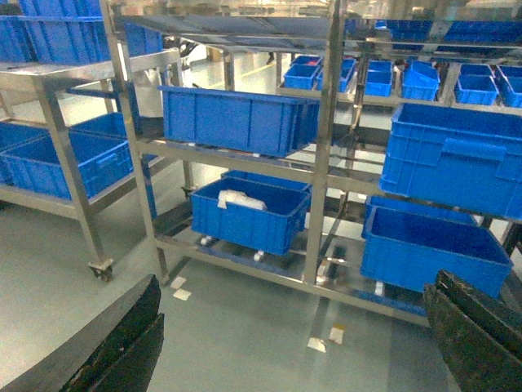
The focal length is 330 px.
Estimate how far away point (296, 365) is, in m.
1.151
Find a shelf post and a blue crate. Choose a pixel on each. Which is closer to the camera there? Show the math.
Shelf post: at (334, 41), depth ≈ 74.9 cm
Blue crate: at (274, 126), depth ≈ 96.8 cm
Depths: 74.9 < 96.8
Closer to the camera: shelf post
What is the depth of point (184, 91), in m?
1.037
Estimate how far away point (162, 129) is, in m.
1.156
